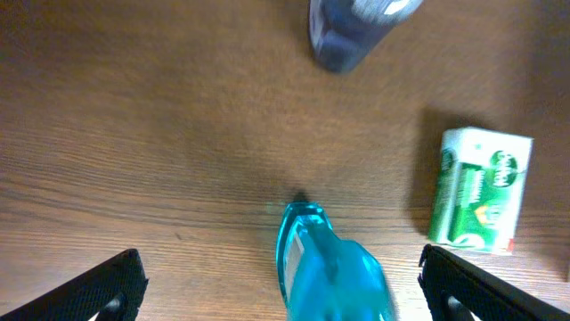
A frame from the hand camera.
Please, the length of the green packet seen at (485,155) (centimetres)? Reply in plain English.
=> I'd put the green packet seen at (485,155) at 8.7 centimeters.
